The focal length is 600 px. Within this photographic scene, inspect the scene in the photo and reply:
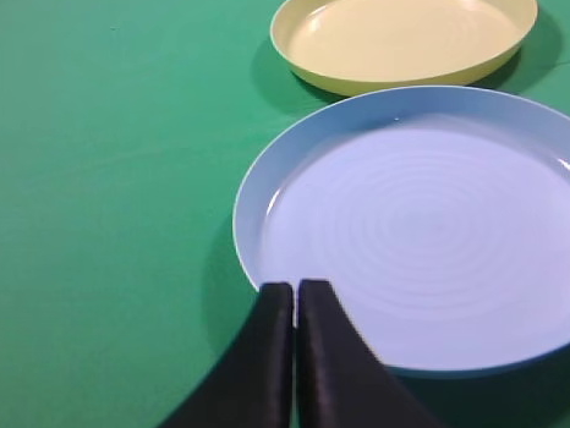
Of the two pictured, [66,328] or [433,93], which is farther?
[433,93]

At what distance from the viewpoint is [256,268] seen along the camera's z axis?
300 mm

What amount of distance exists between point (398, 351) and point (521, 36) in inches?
9.95

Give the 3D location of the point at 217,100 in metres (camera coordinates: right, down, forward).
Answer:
(-0.051, -0.085, 0.445)

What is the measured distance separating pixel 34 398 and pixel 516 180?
0.27 meters

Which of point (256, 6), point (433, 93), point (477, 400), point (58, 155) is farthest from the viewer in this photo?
point (256, 6)

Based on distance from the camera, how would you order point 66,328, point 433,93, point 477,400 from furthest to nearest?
point 433,93
point 66,328
point 477,400

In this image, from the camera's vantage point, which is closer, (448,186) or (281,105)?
(448,186)

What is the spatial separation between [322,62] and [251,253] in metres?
0.21

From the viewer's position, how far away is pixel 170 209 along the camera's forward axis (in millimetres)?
364

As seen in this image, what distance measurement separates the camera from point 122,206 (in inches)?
14.66

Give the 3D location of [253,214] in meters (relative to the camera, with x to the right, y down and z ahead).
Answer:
(-0.017, 0.000, 0.323)

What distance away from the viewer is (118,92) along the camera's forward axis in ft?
1.55

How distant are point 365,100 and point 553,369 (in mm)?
186

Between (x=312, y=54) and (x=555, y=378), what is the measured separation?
0.30 metres

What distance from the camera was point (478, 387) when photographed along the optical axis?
0.26m

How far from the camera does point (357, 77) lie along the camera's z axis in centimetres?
43.6

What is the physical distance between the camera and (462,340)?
0.878 feet

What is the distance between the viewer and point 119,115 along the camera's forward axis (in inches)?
17.62

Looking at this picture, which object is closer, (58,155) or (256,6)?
(58,155)

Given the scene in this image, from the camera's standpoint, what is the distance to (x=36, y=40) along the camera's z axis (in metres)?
0.56

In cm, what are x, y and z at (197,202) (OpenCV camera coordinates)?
(-5.3, -0.7, 36.5)

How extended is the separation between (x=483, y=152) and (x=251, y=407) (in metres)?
0.30
